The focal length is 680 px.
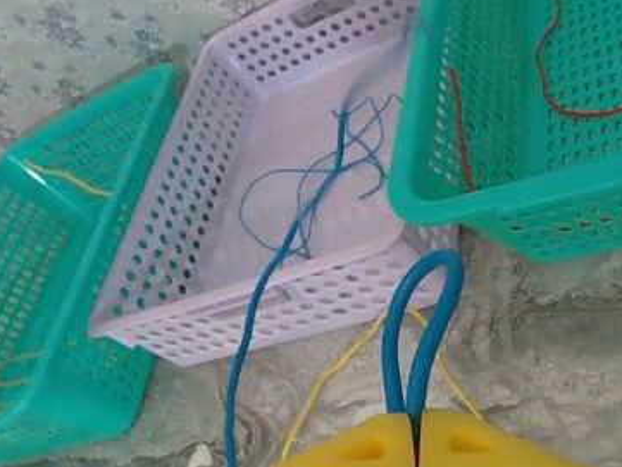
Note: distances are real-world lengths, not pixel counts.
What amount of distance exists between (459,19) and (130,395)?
35.9cm

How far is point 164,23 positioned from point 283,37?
0.127 metres

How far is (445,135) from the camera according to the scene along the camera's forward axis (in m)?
0.375

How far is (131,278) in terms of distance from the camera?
0.525 meters

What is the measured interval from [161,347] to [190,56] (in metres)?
0.341

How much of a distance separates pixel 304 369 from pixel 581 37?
31.0 centimetres

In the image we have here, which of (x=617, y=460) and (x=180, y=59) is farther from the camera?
(x=180, y=59)

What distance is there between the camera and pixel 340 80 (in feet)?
2.089

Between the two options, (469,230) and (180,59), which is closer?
(469,230)

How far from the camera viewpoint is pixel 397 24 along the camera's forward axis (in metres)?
0.610

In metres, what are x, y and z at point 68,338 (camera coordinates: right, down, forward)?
(-0.156, 0.068, 0.469)

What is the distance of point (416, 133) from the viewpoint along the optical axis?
355 mm

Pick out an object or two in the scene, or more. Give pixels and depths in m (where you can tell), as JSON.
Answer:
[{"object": "blue cable", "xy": [426, 297]}, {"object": "lilac basket", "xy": [200, 271], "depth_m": 0.584}, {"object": "thin yellow cable", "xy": [317, 390]}]

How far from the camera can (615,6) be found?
464 mm

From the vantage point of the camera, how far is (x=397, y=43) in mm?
614

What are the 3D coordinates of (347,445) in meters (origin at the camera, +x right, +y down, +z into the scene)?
(0.005, 0.026, 0.083)

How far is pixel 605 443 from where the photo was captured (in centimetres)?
30.5

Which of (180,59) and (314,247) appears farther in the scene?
(180,59)
